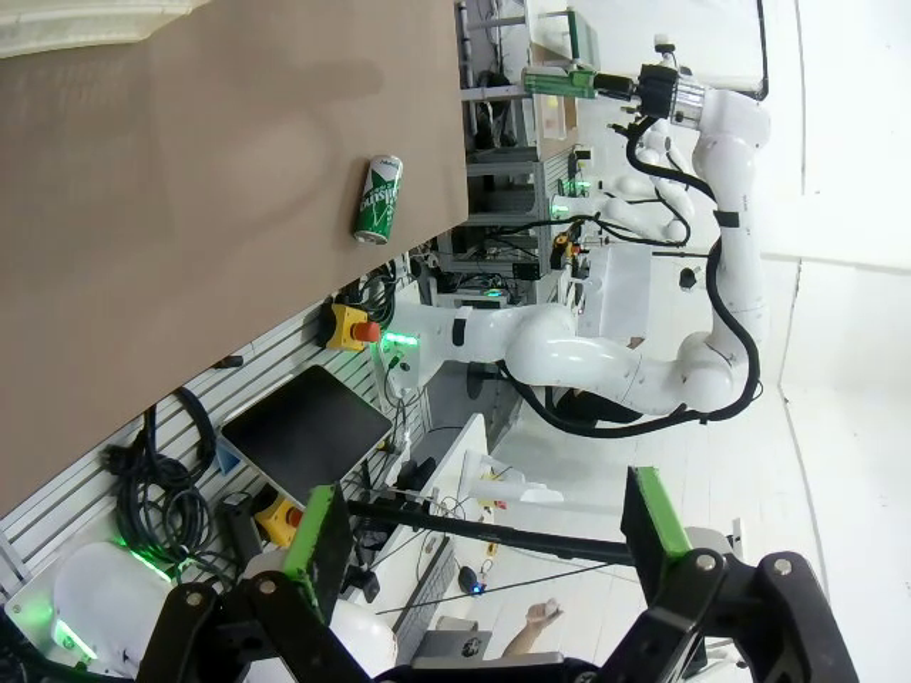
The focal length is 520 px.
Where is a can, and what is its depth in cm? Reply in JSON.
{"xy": [380, 199], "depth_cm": 73.1}
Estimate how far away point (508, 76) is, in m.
3.94
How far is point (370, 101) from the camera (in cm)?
73.7
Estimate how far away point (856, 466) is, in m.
3.12
